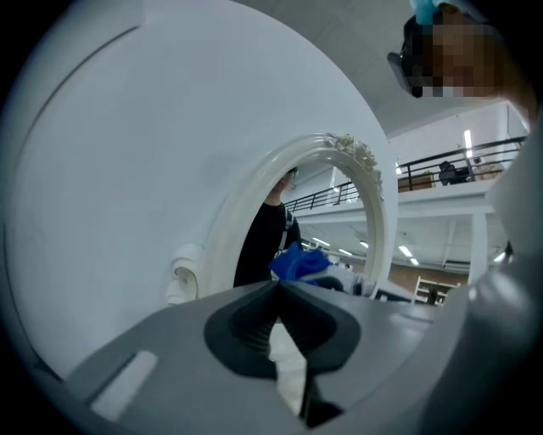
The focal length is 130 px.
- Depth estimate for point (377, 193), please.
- Approximately 34.4 cm.
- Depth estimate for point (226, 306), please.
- Approximately 6.2 cm.
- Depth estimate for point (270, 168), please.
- Approximately 19.8 cm.
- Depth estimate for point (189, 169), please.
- Approximately 17.0 cm.
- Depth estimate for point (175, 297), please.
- Approximately 14.1 cm.
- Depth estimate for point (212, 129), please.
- Approximately 17.9 cm.
